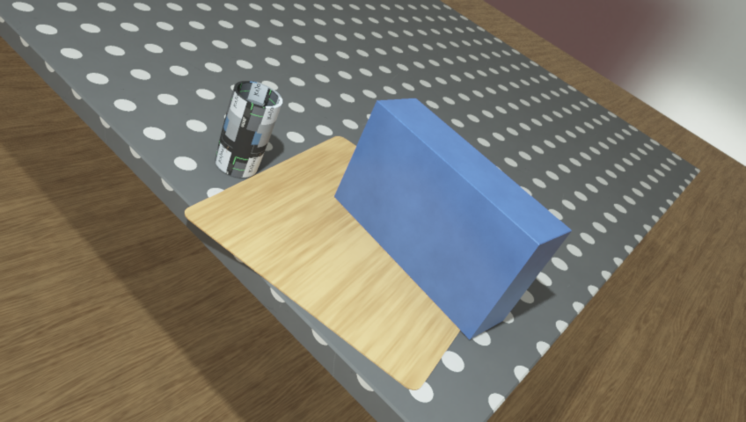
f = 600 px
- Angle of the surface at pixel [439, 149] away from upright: 89 deg
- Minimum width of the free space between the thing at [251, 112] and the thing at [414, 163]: 90mm
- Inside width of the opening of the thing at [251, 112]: 45mm
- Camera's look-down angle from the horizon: 33 deg
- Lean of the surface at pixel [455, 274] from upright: 0 deg
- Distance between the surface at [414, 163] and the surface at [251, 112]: 172mm
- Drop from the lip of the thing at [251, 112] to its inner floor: 84mm
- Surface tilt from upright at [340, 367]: 0 deg
